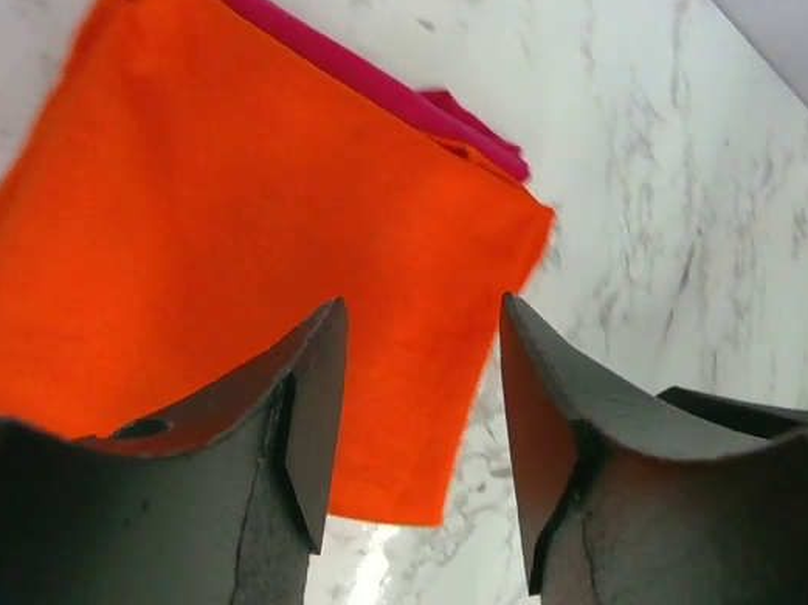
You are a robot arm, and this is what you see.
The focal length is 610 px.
(1) The orange t-shirt at (217,219), relative to the gripper: left side or right side?
Solution: Hmm, left.
(2) From the wrist camera view, is the crimson-magenta t-shirt at (310,48) on the gripper's left side? Answer yes or no.
Solution: yes
(3) How far must the jaws travel forward to reach the level of the crimson-magenta t-shirt at (310,48)?
Solution: 16.8 centimetres or so.
(4) How far is it, along the gripper's heading, from the fingertips to the orange t-shirt at (217,219)?
Solution: About 8.7 centimetres along the axis.
